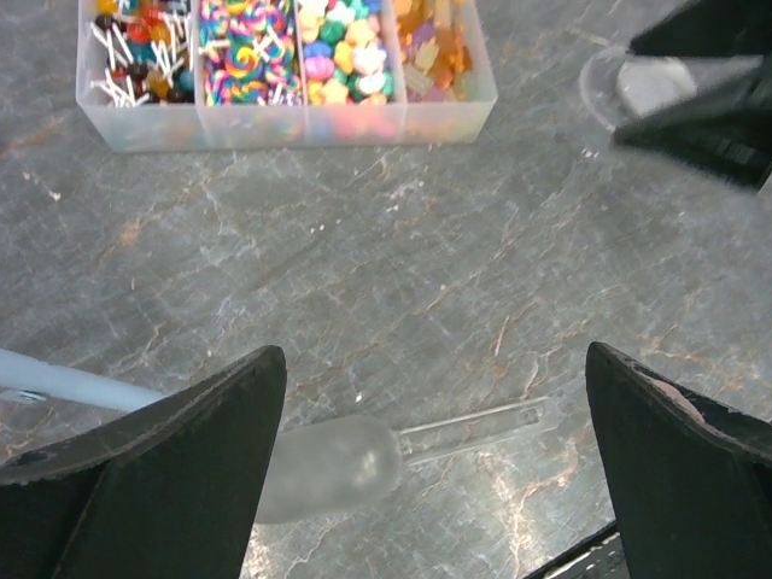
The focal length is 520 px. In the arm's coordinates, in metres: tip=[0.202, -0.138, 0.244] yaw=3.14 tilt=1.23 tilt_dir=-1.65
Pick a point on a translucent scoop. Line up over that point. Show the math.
Translucent scoop: at (340, 457)
Going straight down, the gripper lands at: (370, 425)
Error right in the image ≈ -0.019 m
Error up in the image ≈ -0.021 m
Image right, in the arm's axes = (cos(yaw), sin(yaw)) = (cos(3.14), sin(3.14)) = (-1.000, 0.002)
Image up, in the arm's axes = (-sin(yaw), cos(yaw)) = (-0.002, -1.000)
Move = error right × image right + error up × image up = -0.019 × (-1.000, 0.002) + (-0.021) × (-0.002, -1.000) = (0.019, 0.021) m
Target = tip + move = (0.202, -0.138) + (0.019, 0.021) = (0.221, -0.117) m
Length of the move = √(0.019² + 0.021²) = 0.028 m
Lined up before moving (within 0.02 m)? 0.028 ≥ 0.02, so no
